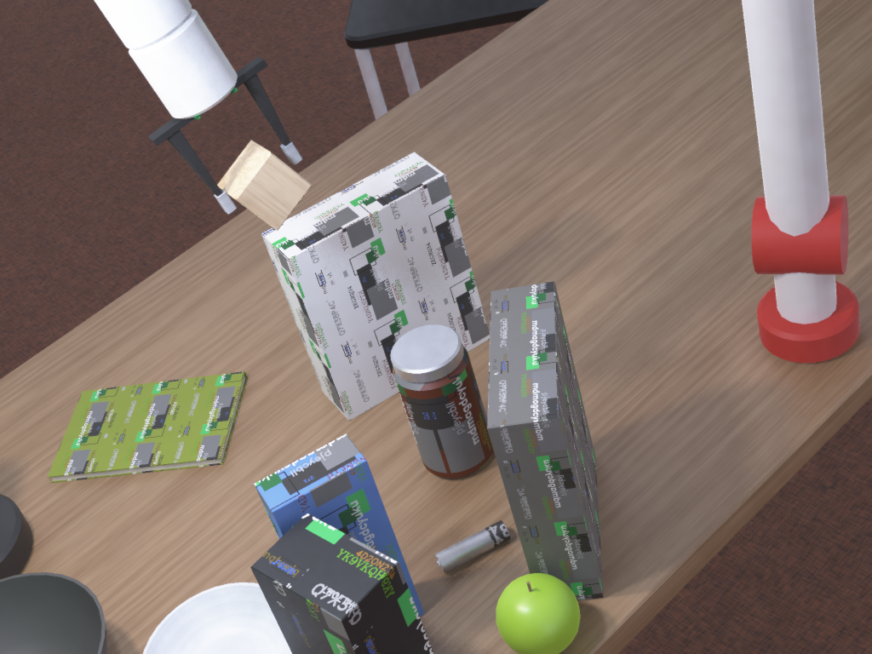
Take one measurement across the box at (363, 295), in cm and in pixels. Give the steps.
Actual span ≈ 18.0 cm
Edge pixels: (299, 330), (463, 243)
Span in the image = √((463 - 299)² + (330 - 243)²) = 186 px
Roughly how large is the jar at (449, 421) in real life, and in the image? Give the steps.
Actual span ≈ 14.5 cm
Edge pixels: (418, 327), (467, 474)
Span in the image = √((467 - 418)² + (474 - 327)²) = 155 px
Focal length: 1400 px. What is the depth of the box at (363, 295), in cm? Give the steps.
Distance = focal length · actual span / span in the image = 1400 · 18.0 / 186 = 135.5 cm
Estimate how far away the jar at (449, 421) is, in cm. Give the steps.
Distance = focal length · actual span / span in the image = 1400 · 14.5 / 155 = 131.0 cm
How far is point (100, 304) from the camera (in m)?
3.06
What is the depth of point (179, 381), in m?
1.49
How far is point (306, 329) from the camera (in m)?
1.35
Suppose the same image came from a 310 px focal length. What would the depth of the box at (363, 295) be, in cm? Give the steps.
Distance = focal length · actual span / span in the image = 310 · 18.0 / 186 = 30.0 cm
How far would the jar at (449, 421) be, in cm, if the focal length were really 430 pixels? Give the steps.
Distance = focal length · actual span / span in the image = 430 · 14.5 / 155 = 40.2 cm
